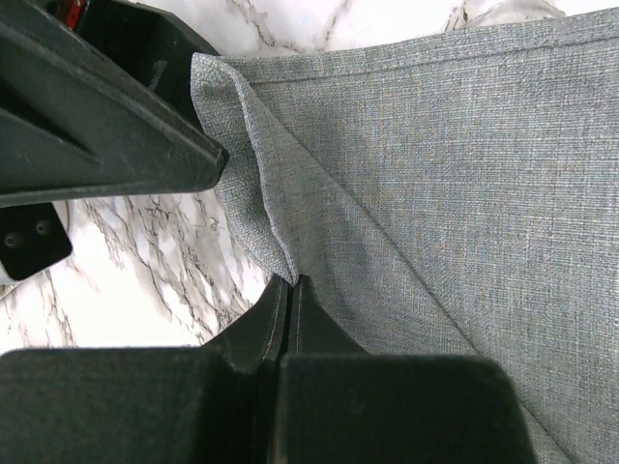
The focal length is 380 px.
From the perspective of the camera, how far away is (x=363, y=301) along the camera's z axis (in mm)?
164

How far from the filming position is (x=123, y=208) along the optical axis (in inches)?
10.43

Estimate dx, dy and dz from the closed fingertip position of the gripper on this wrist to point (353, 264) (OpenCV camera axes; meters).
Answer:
(0.024, -0.007, 0.016)

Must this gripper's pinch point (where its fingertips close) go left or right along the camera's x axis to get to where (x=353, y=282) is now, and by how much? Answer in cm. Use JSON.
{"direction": "right", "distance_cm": 2.4}

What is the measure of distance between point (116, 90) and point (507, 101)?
124 millimetres

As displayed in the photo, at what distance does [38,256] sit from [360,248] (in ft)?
0.578

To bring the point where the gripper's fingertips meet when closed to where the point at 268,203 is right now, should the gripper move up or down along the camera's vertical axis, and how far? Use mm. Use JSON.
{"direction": "up", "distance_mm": 31}

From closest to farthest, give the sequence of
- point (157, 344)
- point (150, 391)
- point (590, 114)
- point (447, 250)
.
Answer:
1. point (150, 391)
2. point (590, 114)
3. point (447, 250)
4. point (157, 344)

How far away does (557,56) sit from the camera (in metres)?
0.122

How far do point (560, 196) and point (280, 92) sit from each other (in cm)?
12.3

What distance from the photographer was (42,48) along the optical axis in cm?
8.9

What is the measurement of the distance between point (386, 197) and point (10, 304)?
429mm

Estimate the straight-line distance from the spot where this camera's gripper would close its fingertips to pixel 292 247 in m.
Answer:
0.014

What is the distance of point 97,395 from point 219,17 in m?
0.218

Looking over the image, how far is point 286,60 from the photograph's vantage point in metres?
0.172

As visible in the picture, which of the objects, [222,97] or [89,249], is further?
[89,249]

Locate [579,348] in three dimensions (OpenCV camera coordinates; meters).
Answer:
(0.089, 0.037, 0.125)

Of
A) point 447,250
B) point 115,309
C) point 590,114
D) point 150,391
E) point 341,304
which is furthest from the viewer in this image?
point 115,309

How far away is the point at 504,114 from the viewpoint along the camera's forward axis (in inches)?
5.22

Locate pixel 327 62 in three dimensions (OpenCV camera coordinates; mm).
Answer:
(7, -76, 165)

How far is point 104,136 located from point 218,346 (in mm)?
65

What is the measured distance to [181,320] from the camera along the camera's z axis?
239 millimetres

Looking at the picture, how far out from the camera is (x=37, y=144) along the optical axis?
103 millimetres

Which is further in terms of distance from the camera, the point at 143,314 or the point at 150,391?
the point at 143,314

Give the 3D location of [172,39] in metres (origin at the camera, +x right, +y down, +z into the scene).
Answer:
(-0.062, -0.088, 0.167)

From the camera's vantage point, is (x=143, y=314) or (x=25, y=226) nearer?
(x=25, y=226)

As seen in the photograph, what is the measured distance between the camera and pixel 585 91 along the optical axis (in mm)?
119
